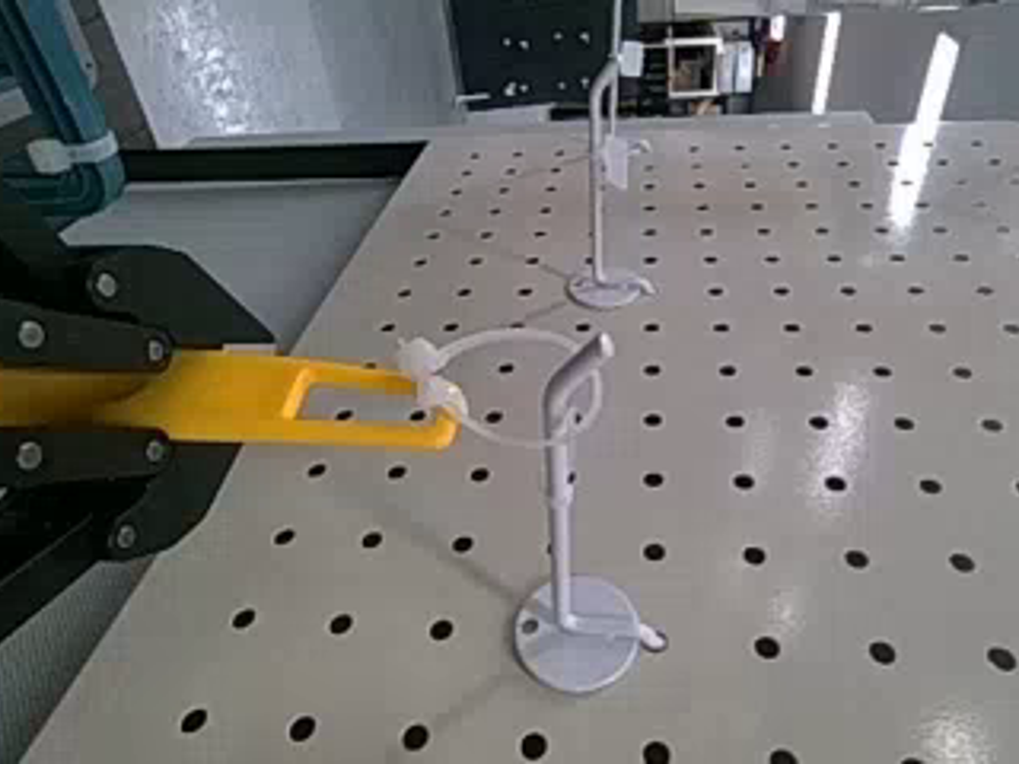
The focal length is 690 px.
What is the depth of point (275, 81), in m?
2.210
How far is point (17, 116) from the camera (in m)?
0.284
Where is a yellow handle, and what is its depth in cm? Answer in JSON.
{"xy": [224, 399], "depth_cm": 12.0}
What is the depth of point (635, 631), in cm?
18.0
